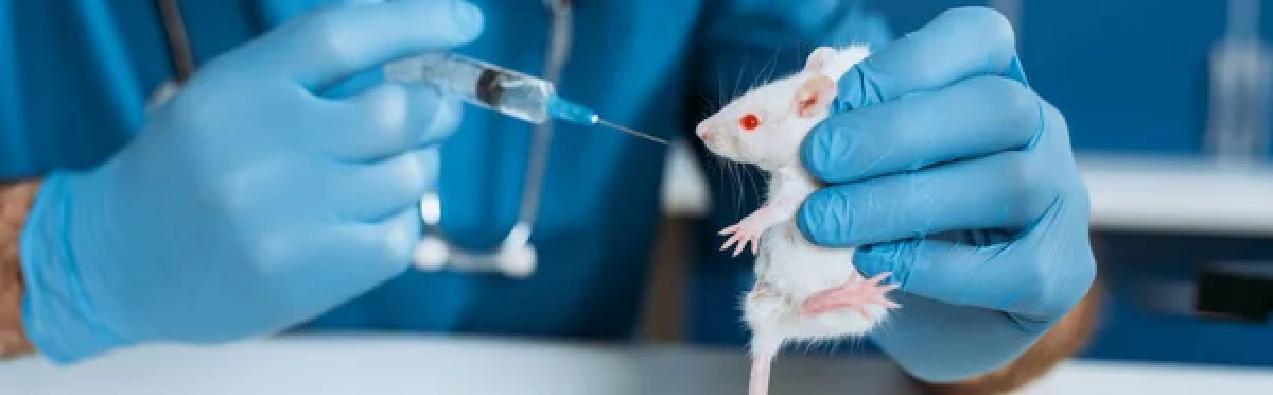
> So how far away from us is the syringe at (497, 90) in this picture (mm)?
587
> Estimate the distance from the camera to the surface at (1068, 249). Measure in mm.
553
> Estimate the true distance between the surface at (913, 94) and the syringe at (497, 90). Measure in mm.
134
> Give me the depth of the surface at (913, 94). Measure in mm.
526
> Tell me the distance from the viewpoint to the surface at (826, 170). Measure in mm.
492
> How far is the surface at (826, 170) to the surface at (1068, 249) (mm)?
100
